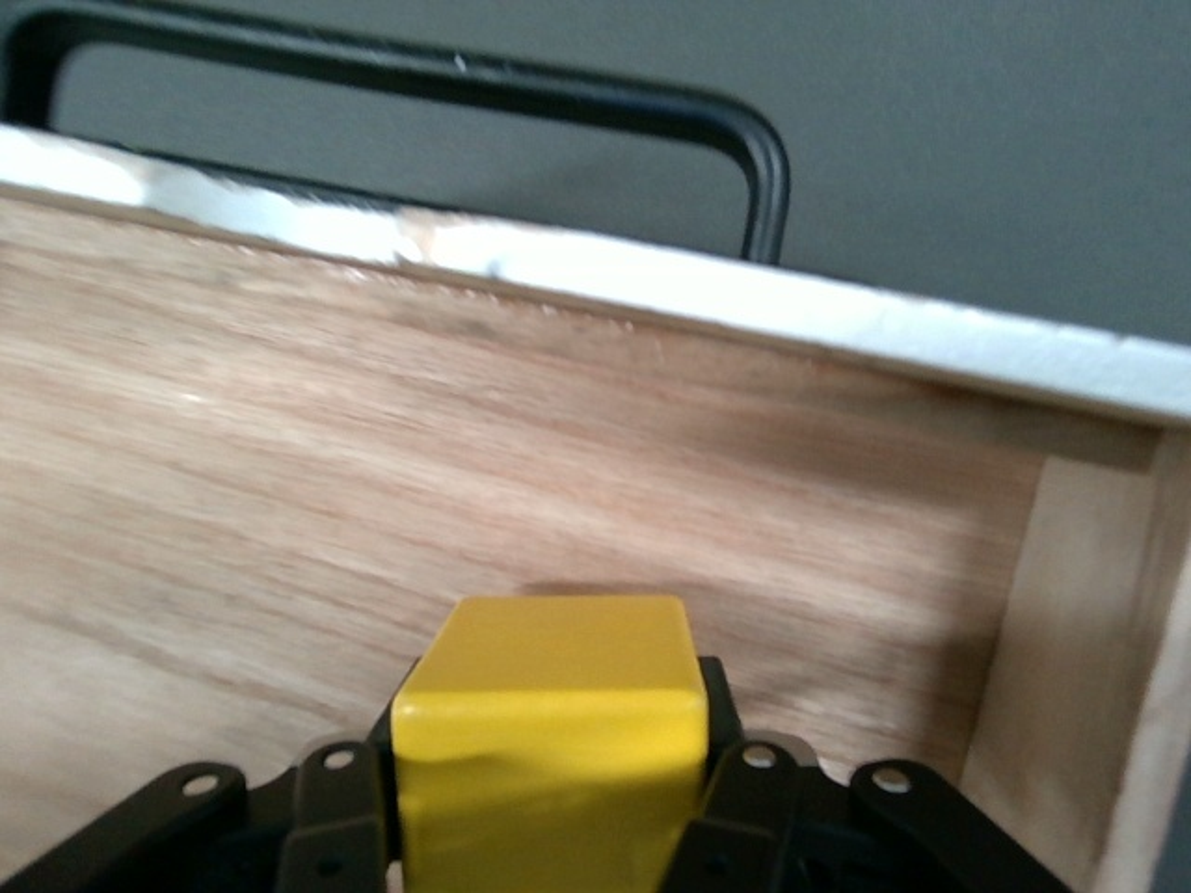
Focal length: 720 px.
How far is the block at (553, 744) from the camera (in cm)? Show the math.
True span ≈ 4.9 cm
Opposite edges: (391, 744), (708, 744)
Apparent span = 708 − 391 = 317 px
Distance from the camera = focal length × true span / apparent span = 720 × 4.9 / 317 = 11.1 cm
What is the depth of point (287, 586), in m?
0.182
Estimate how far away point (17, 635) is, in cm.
19.0
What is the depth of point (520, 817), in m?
0.113
